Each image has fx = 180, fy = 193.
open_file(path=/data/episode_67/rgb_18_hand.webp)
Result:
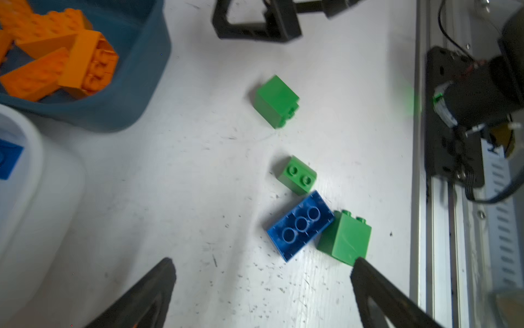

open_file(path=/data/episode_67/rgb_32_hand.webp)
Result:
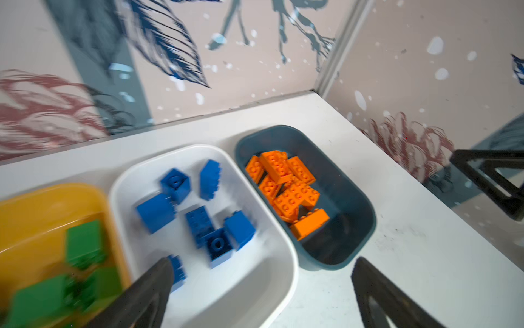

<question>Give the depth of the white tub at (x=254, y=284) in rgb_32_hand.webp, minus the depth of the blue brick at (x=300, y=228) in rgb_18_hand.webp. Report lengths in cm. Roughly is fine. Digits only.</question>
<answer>8</answer>
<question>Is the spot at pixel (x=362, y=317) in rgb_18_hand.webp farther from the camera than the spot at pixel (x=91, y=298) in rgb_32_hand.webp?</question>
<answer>No.</answer>
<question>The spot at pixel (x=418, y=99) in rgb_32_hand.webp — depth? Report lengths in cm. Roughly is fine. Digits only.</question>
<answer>47</answer>
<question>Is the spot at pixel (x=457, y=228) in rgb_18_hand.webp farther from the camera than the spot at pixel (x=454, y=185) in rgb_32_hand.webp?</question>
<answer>No.</answer>
